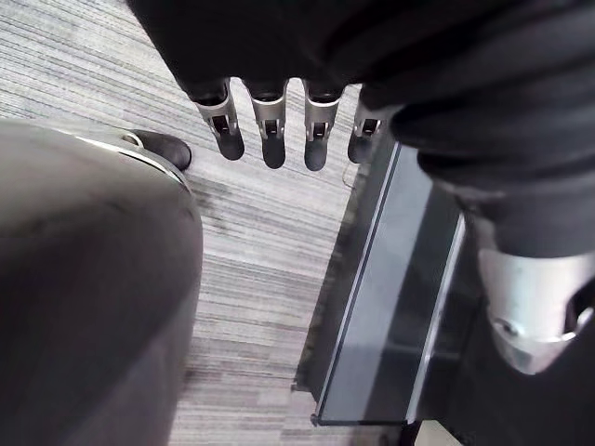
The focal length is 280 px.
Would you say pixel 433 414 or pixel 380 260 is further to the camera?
pixel 433 414

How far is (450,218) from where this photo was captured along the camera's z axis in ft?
1.99

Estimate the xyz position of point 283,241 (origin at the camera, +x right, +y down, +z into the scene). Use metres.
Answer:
(-0.049, 0.021, 0.622)

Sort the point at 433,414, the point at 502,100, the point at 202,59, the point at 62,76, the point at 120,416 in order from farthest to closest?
1. the point at 433,414
2. the point at 62,76
3. the point at 120,416
4. the point at 202,59
5. the point at 502,100

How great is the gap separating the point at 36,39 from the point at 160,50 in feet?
1.91

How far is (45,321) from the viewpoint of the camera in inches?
3.17

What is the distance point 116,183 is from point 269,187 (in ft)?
1.52

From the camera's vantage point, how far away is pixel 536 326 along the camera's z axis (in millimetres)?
85

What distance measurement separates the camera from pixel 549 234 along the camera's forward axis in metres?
0.07

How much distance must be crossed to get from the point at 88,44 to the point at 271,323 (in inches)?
24.00

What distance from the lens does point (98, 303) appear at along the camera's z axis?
0.329 feet

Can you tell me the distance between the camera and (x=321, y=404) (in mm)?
530

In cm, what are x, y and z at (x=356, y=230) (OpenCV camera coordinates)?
(11.2, -0.1, 61.8)

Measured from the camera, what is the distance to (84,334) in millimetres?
93

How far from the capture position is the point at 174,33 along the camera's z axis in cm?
7.0

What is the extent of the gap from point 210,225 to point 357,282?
1.019 feet

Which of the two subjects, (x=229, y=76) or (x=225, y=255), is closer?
(x=229, y=76)

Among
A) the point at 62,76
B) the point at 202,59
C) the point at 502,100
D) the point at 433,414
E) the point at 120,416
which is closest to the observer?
the point at 502,100

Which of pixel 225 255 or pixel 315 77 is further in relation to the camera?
pixel 225 255

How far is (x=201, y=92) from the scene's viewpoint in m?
0.10

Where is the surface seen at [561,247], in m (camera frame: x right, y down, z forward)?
(0.061, 0.004, 0.067)

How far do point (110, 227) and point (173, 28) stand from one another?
3.27 inches

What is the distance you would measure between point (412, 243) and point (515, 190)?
0.55 m
